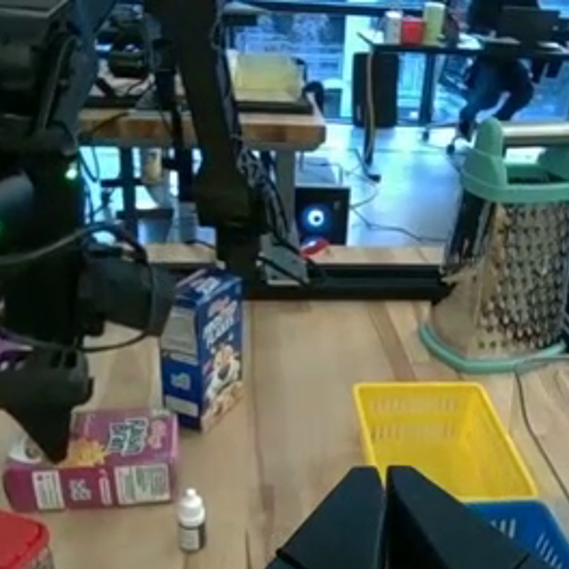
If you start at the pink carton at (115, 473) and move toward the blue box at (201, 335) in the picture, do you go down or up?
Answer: up
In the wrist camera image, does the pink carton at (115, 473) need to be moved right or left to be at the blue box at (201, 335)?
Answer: right
